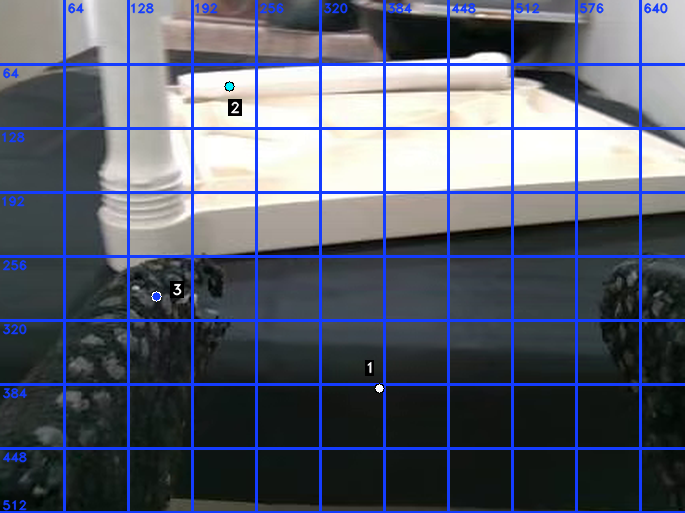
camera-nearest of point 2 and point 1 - point 1
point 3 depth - 3.3 inches
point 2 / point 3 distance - 24.5 inches
